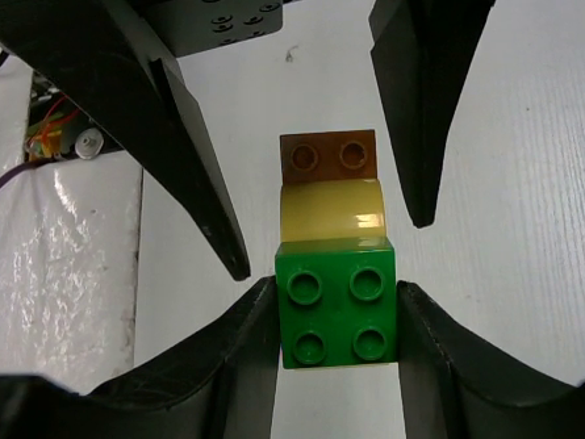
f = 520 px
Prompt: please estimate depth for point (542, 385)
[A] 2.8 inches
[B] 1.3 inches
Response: A

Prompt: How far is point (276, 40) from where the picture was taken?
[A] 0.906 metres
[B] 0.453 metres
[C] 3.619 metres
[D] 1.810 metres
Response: B

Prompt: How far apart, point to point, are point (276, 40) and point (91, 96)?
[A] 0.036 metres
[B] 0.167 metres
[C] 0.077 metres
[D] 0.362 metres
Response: D

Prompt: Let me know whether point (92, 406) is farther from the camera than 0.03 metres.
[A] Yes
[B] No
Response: A

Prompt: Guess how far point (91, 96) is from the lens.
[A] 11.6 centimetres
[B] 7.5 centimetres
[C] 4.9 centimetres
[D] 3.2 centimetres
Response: A

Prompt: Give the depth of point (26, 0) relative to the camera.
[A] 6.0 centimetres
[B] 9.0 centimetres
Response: B

